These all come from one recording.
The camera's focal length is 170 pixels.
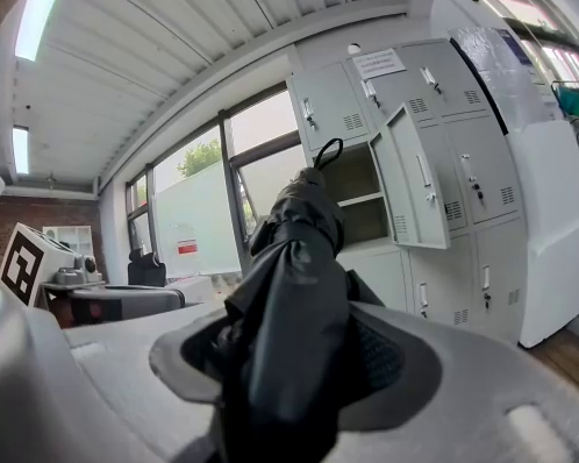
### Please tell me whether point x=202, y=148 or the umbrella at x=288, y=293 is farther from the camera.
point x=202, y=148

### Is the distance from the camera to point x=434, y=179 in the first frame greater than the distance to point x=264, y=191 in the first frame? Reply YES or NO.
NO

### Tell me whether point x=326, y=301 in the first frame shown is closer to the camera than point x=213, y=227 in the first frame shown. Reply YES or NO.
YES

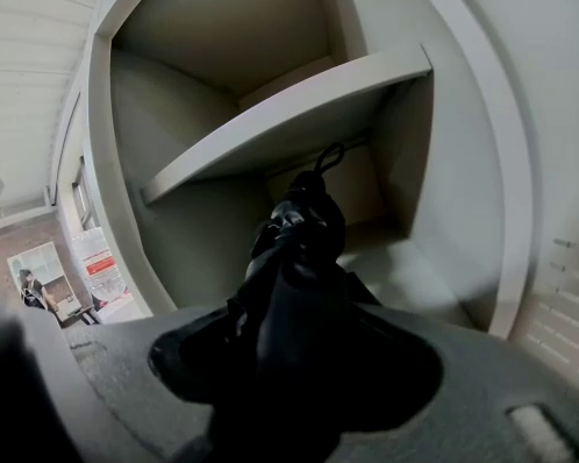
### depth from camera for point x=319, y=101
roughly 94 mm

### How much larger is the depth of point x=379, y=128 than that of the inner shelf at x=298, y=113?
roughly 138 mm

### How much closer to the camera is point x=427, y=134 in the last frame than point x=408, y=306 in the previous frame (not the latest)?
508 mm

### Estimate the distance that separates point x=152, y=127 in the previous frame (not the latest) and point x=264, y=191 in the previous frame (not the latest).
roughly 1772 mm

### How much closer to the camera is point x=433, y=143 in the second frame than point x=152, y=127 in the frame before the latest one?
1579 mm

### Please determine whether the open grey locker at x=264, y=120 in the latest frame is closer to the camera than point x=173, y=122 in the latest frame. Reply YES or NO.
YES

